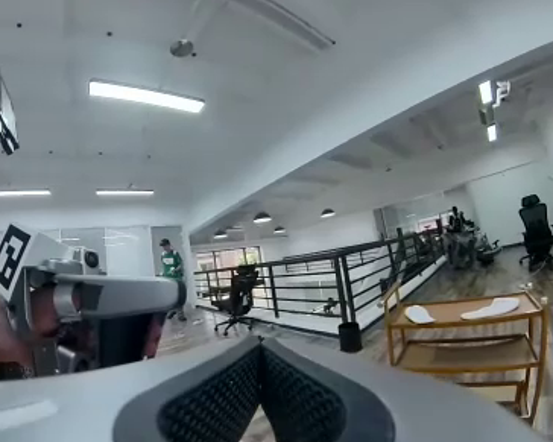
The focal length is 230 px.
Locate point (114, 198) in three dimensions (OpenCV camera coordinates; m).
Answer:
(-4.095, -0.592, 5.034)

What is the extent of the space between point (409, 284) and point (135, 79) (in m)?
5.60

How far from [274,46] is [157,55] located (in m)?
1.49

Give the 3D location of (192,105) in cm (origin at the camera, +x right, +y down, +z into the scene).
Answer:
(-91.8, -127.8, 227.6)

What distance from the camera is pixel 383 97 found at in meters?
2.02

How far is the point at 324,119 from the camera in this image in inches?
103.52

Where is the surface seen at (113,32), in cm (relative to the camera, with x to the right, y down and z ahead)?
(-180.0, -213.5, 177.8)

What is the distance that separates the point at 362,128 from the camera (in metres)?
2.22

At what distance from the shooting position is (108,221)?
4.86 meters

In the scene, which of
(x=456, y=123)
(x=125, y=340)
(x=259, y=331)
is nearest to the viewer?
(x=125, y=340)

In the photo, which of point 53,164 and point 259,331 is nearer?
point 259,331

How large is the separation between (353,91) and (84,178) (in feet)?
19.67

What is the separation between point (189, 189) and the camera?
6.22m

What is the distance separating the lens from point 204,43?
2.30 metres

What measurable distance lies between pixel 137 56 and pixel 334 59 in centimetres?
243.8

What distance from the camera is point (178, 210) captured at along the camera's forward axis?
5.97m

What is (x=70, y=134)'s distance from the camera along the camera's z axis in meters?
3.11

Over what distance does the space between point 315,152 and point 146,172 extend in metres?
4.45

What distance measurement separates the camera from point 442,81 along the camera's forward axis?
156.2cm

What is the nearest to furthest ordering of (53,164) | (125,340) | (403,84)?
(125,340) → (403,84) → (53,164)

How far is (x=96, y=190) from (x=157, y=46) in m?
3.28

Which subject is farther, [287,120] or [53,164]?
[53,164]

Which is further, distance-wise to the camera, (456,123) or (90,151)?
(456,123)
